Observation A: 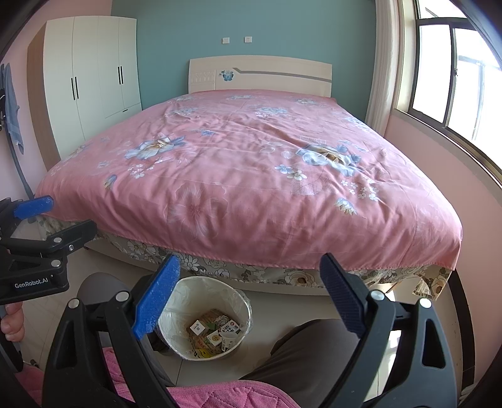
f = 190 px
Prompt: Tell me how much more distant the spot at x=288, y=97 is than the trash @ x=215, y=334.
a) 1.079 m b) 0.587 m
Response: a) 1.079 m

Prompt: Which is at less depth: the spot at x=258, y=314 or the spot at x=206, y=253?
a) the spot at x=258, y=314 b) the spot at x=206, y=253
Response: b) the spot at x=206, y=253

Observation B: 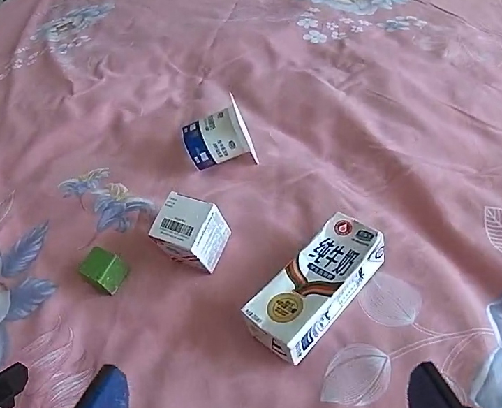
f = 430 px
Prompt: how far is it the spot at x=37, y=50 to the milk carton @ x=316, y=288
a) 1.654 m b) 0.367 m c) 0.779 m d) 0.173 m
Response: c) 0.779 m

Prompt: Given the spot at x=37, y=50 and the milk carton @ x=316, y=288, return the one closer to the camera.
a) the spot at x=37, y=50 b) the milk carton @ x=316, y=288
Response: b) the milk carton @ x=316, y=288

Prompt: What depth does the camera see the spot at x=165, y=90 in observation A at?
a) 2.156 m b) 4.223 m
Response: a) 2.156 m

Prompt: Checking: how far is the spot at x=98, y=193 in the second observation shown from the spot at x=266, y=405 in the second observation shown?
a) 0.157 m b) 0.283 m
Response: b) 0.283 m

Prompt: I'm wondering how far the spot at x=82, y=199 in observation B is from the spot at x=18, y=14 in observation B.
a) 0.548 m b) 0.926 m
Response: b) 0.926 m

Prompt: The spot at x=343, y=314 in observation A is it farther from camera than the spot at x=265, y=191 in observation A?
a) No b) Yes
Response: a) No

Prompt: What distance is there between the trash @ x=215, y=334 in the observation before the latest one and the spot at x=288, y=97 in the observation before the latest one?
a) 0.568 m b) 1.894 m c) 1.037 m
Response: b) 1.894 m

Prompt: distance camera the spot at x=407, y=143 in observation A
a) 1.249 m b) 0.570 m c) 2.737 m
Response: a) 1.249 m

